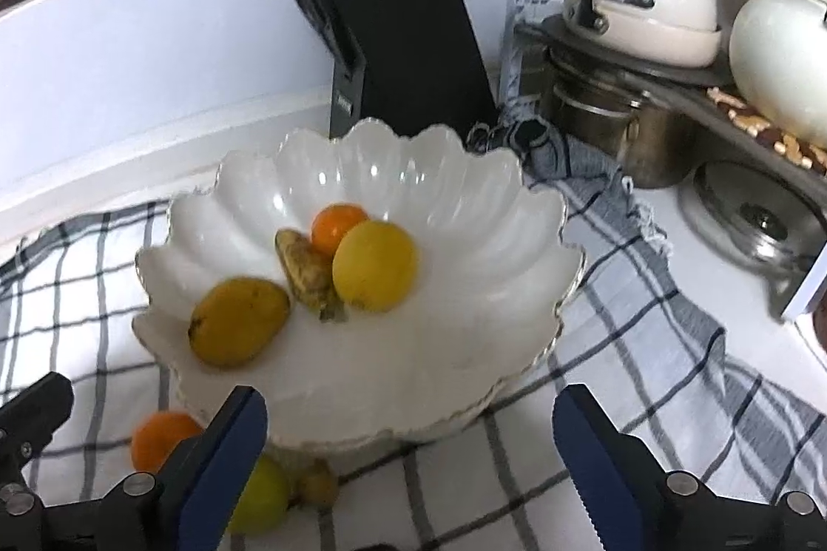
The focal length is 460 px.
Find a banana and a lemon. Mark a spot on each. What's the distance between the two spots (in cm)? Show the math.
Banana: pixel (310, 271), depth: about 30.2 cm
Lemon: pixel (375, 264), depth: about 28.3 cm
Gap in the image plane: about 4.6 cm
Depth gap = 30.2 - 28.3 = 1.9 cm
Distance = sqrt(gap in the image plane^2 + depth gap^2) = sqrt(4.6^2 + 1.9^2) = 5.0 cm
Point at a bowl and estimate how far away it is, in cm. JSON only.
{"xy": [416, 371], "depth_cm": 27.7}
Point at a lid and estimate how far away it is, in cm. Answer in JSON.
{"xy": [765, 217], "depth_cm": 35.3}
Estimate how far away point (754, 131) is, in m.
0.267
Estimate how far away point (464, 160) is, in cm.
35.8
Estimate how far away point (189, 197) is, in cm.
31.7
